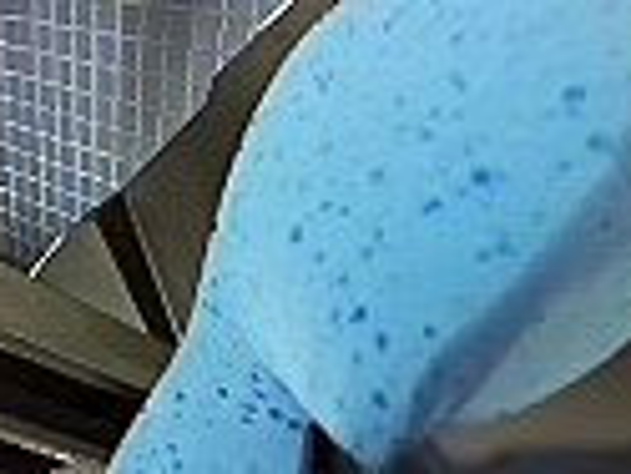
**Question:** Give the depth of pixel (17, 360) relative to the camera. (in metres) Reply in plain English.
**Answer:** 0.238 m from the camera.

**Question:** For this image, determine the depth of pixel (179, 214). (in metres) Reply in plain English.
**Answer:** Depth: 0.439 m.

**Question:** Figure out whether pixel (88, 335) or pixel (219, 42) is nearer the camera. Reply in plain English.
**Answer:** Pretty sure it's pixel (88, 335).

**Question:** Tell me how far into the scene pixel (12, 325) sits, measured from the camera. (in metres) Reply in plain English.
**Answer:** Close to 0.213 m.

**Question:** Relative to the camera, is pixel (98, 168) nearer than pixel (53, 305)?
**Answer:** No.

**Question:** distance from pixel (53, 305) to pixel (17, 360)? (in metres) Reply in plain English.
**Answer:** Roughly 0.048 m in a straight line.

